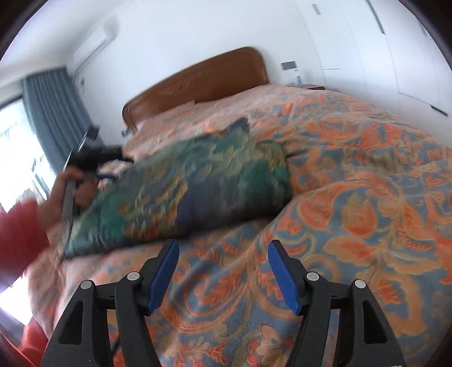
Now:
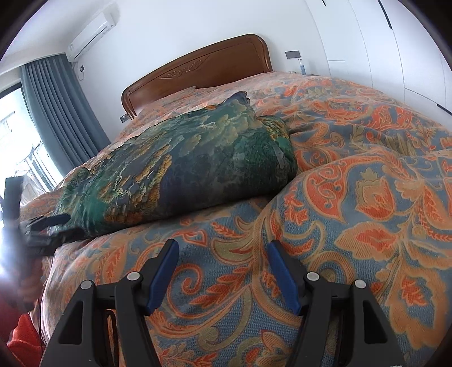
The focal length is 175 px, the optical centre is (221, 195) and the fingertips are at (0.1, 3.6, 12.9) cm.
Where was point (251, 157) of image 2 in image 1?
[253, 185]
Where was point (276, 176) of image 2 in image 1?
[273, 200]
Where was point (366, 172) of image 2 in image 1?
[352, 196]
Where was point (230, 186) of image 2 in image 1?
[236, 209]
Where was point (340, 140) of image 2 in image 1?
[331, 163]
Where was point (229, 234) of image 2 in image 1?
[234, 251]
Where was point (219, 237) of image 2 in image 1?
[226, 254]
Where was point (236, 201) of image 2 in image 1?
[240, 222]
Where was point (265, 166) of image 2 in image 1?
[264, 192]
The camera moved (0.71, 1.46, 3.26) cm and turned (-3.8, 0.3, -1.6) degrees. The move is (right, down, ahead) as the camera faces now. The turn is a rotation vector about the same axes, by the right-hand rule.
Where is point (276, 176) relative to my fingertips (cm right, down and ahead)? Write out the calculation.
Same point in image 1: (273, 200)
Lens distortion: too large to triangulate
Depth by eye ~ 16.1 cm
Right of the camera ~ 5.2 cm
Down from the camera ~ -1.9 cm
Offset = (right, down, depth) - fingertips = (5.2, -1.9, 16.1) - (0.1, 3.6, 12.9) = (5.1, -5.5, 3.2) cm
Between the fingers? no
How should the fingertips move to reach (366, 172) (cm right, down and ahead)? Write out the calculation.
Same point in image 1: (352, 196)
Lens distortion: too large to triangulate
Depth by eye ~ 12.0 cm
Right of the camera ~ 13.4 cm
Down from the camera ~ -2.2 cm
Offset = (right, down, depth) - fingertips = (13.4, -2.2, 12.0) - (0.1, 3.6, 12.9) = (13.3, -5.8, -0.9) cm
Between the fingers? no
